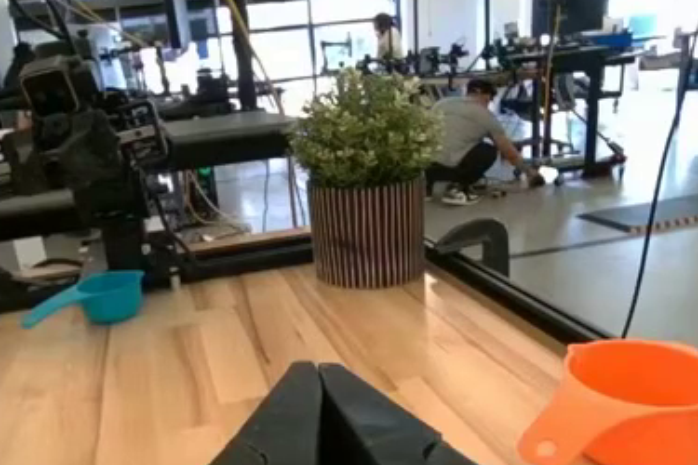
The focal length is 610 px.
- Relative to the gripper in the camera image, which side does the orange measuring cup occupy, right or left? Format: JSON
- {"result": "right"}
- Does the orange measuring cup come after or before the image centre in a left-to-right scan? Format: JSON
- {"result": "after"}
